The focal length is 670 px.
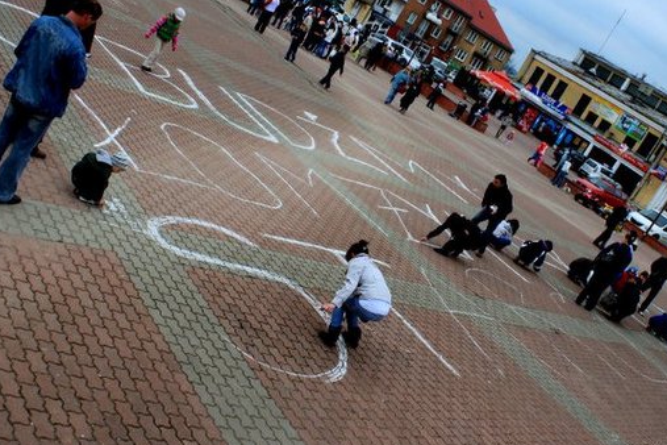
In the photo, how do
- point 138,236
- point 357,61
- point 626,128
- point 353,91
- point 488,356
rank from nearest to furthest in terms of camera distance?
point 138,236 → point 488,356 → point 353,91 → point 357,61 → point 626,128

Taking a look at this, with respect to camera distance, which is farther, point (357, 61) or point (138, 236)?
point (357, 61)

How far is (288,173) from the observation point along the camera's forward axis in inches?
530

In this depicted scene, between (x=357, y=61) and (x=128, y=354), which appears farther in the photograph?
(x=357, y=61)

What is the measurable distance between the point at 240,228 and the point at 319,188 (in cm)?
400

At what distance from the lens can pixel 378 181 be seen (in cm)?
1687

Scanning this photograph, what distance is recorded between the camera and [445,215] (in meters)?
17.0

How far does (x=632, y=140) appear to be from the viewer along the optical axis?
191ft

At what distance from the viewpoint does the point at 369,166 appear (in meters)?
17.7

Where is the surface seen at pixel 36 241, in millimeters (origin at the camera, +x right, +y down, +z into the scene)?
(-3083, 196, 7160)

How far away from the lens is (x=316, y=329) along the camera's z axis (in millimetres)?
8421

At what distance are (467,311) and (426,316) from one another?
1.42 meters

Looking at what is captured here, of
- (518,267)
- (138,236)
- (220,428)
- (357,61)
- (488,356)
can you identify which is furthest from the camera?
(357,61)

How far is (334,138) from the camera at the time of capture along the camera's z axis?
59.7 ft

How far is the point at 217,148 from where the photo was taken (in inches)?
495

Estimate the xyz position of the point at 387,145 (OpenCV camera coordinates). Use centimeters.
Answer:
(172, -245, 2123)

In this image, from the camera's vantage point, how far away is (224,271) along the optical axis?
28.2 feet

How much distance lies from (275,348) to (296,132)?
9.71 meters

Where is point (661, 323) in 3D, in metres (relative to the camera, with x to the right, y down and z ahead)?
(8.44, 2.60, 16.86)

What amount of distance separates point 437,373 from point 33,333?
518 cm

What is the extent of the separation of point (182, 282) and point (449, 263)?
728cm

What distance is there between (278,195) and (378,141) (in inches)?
373

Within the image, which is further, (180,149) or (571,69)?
(571,69)
